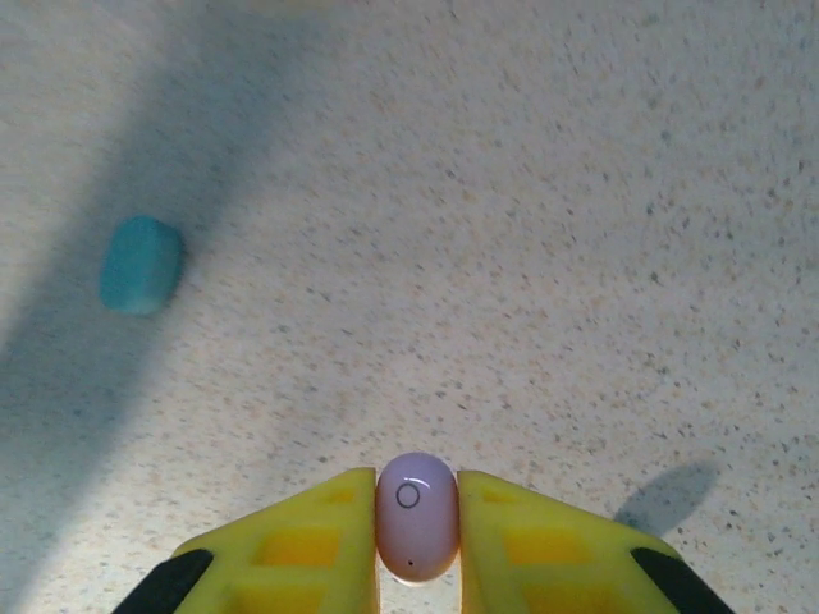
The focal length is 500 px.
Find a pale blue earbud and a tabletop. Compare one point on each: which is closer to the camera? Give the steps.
Pale blue earbud: pixel (417, 518), depth ≈ 8.1 cm
Tabletop: pixel (538, 193), depth ≈ 24.5 cm
Compare the depths: 8.1 < 24.5
Closer to the camera: pale blue earbud
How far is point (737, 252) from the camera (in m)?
0.212
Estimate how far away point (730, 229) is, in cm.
21.4
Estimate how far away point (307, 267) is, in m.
0.280
